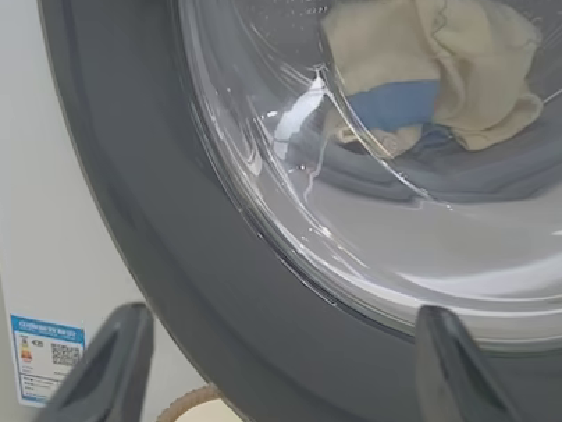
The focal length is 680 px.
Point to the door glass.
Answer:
(533, 17)

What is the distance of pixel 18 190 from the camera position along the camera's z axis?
506 mm

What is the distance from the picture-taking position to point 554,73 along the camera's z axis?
0.49 m

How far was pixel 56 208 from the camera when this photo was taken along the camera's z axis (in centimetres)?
51.2

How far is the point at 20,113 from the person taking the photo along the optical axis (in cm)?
47.4

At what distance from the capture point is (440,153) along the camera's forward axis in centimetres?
51.6

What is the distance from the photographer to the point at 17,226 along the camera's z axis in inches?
20.66
